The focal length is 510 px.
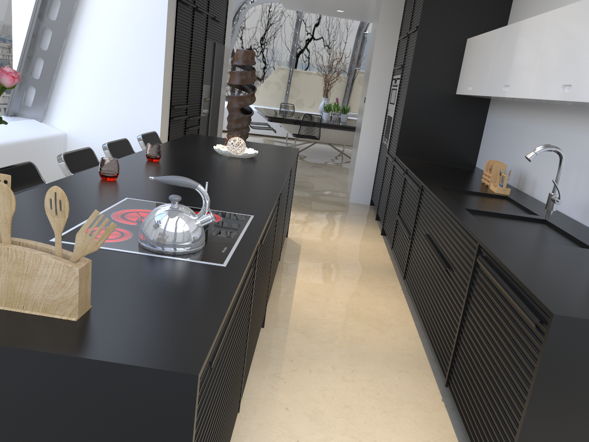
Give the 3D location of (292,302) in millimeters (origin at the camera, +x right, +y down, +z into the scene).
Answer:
(-14, 552, 3460)

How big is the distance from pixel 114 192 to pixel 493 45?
10.5 ft

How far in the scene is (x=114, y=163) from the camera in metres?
2.47

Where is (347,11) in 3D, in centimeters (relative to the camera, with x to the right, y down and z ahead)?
(105, -414, 1006)

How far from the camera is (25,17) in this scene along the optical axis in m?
4.72

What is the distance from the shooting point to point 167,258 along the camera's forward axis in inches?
62.6

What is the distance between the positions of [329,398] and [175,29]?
4.11 meters

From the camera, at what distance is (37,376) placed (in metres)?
1.03

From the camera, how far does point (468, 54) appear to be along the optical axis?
4.72 meters

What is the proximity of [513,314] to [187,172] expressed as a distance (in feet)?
6.17

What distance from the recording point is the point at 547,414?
1644 mm

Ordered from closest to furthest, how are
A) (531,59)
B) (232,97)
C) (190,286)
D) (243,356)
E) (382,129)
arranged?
(190,286) < (243,356) < (531,59) < (382,129) < (232,97)

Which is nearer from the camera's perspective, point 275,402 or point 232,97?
point 275,402

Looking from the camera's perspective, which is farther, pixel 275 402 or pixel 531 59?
pixel 531 59

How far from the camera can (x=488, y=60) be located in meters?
4.09

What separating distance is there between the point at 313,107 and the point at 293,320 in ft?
35.5

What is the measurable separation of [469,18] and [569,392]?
409 cm

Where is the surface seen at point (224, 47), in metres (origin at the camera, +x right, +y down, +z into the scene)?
(-1.00, -2.48, 7.29)

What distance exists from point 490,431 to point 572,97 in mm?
1734

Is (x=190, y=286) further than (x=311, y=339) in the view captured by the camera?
No

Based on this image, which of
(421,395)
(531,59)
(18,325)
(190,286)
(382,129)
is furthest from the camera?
(382,129)

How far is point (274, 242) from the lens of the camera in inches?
115

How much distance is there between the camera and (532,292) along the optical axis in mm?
1726
